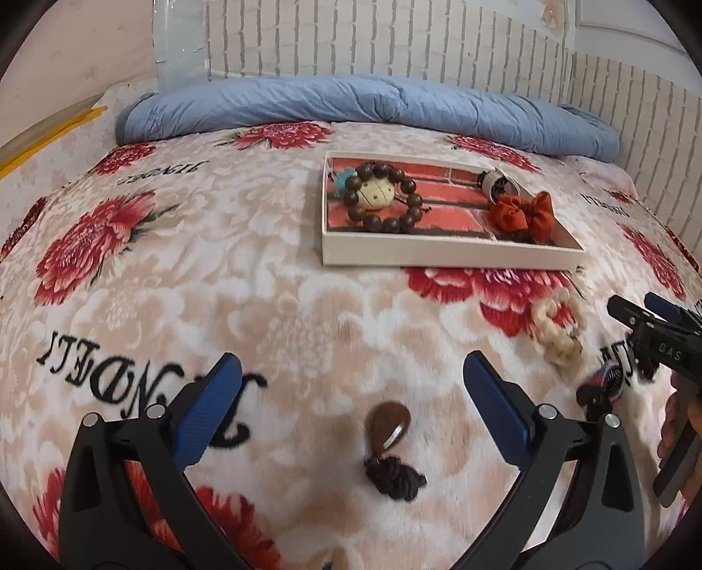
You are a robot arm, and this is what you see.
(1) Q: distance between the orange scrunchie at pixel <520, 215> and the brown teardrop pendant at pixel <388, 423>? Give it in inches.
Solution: 11.5in
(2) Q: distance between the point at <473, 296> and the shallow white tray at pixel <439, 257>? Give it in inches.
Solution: 1.9in
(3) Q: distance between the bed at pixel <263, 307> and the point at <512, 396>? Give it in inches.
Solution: 7.3in
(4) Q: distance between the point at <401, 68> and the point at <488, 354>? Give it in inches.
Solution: 48.0in
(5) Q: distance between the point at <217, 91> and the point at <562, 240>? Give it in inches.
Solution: 38.0in
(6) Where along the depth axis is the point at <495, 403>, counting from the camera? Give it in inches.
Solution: 3.1in
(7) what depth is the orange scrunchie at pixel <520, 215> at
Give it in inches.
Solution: 11.4in
